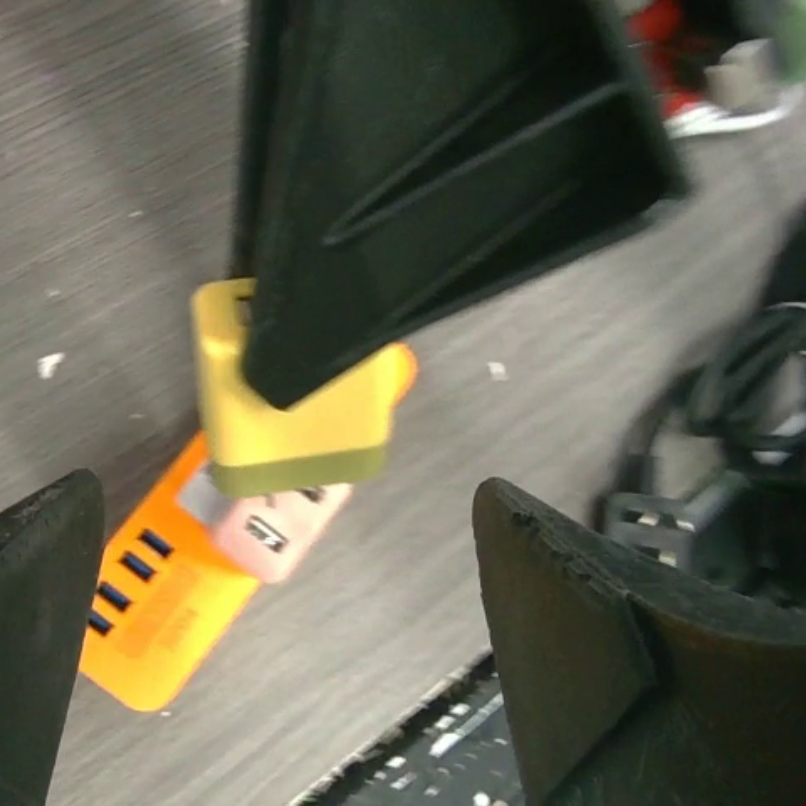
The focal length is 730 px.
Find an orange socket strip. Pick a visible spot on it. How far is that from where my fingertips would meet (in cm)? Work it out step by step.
Where the fingertips would meet: pixel (286, 495), depth ≈ 14.9 cm
Orange socket strip: pixel (172, 588), depth ≈ 24.2 cm
Forward = object depth − fingertip depth = 24.2 − 14.9 = 9.3 cm
Right of the fingertips ≈ -4.0 cm
Down from the fingertips ≈ 4.2 cm
Straight-line distance = √(forward² + right² + down²) = √(9.3² + (-4.0)² + 4.2²) = 11.0 cm
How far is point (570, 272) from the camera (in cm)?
33.0
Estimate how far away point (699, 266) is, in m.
0.348
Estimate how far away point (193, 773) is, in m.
0.267
